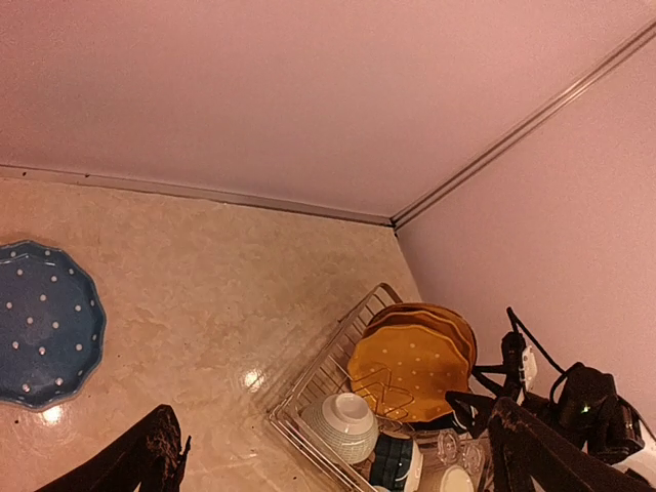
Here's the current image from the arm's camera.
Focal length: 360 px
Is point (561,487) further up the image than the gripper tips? no
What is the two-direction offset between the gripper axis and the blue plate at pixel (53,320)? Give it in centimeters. left by 31.9 cm / down by 13.4 cm
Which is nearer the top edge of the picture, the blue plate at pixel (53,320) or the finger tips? the blue plate at pixel (53,320)
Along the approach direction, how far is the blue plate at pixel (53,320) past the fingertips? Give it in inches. 7.8 in
